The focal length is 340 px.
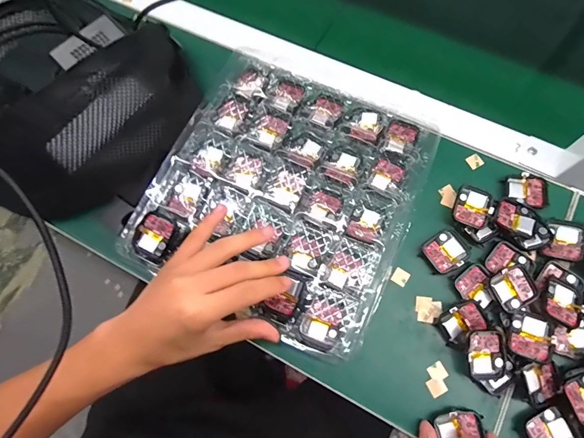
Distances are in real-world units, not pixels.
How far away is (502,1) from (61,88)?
668 mm

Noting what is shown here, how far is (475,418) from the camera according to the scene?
28.7 centimetres

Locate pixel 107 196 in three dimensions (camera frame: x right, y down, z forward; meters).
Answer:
(-0.204, -0.025, 0.408)

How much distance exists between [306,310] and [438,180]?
0.663 ft

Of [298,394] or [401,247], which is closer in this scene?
[401,247]

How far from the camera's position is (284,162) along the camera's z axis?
38.0cm

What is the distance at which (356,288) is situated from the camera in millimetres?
332

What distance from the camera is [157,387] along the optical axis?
523 millimetres

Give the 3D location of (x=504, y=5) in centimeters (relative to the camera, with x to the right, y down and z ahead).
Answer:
(37.0, -37.2, 55.8)

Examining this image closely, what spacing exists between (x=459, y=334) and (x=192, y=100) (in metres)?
0.384

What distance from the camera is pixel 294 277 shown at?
32.8 cm

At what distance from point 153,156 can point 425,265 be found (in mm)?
324

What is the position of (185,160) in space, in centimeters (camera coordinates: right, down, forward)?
(-11.6, -6.6, 39.5)

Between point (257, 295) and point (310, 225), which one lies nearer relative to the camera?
point (257, 295)

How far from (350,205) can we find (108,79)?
27.5 centimetres

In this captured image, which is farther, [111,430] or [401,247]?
[111,430]

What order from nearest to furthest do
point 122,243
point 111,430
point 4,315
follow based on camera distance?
1. point 122,243
2. point 111,430
3. point 4,315

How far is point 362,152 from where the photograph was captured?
1.227 ft

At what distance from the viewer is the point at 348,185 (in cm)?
36.4

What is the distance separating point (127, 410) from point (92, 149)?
36.5cm

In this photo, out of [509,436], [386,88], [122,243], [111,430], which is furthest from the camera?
[111,430]

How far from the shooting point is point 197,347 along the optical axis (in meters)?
0.301

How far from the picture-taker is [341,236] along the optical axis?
34.7 centimetres
